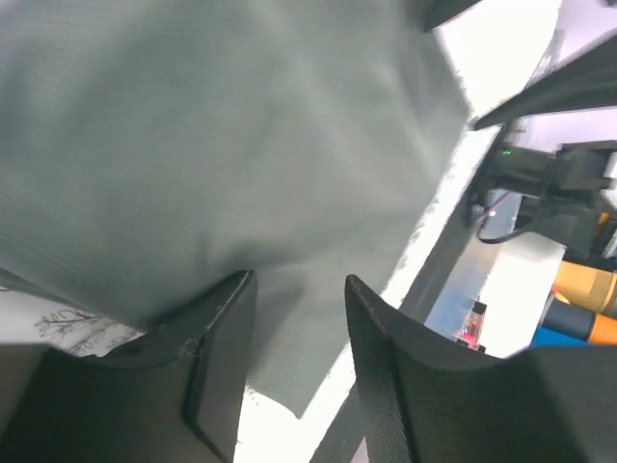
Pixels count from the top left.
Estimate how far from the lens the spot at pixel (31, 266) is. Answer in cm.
About 9.8 cm.
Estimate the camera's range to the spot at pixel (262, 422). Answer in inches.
That's 9.2 in.
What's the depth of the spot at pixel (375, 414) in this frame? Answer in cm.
Roughly 8.7 cm.
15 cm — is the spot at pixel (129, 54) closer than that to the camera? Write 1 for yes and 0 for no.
1
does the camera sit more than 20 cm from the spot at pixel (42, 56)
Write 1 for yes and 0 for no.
0
